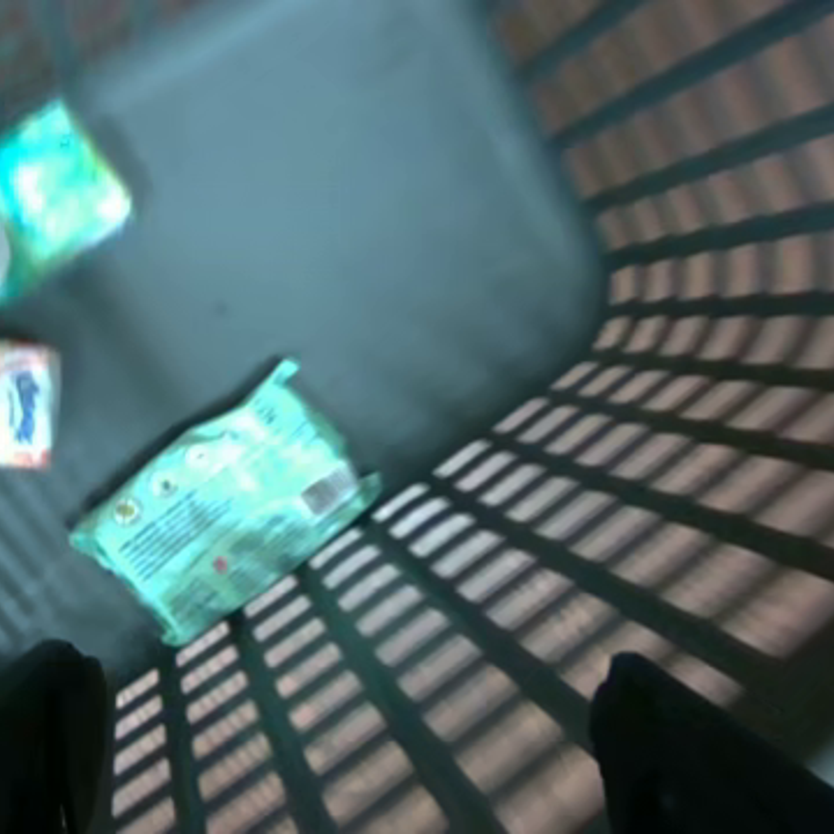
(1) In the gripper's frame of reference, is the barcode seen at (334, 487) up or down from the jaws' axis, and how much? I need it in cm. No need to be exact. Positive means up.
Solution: -11
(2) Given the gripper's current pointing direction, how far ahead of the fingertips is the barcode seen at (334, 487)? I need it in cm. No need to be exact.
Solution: 23
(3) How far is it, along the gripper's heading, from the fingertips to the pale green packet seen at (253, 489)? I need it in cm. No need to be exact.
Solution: 22
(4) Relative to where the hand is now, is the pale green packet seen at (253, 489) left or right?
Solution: left
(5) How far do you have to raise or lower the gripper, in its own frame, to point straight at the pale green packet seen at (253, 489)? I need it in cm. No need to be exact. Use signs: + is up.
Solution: -10
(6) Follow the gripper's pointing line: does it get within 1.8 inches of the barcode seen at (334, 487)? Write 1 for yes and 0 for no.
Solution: 0
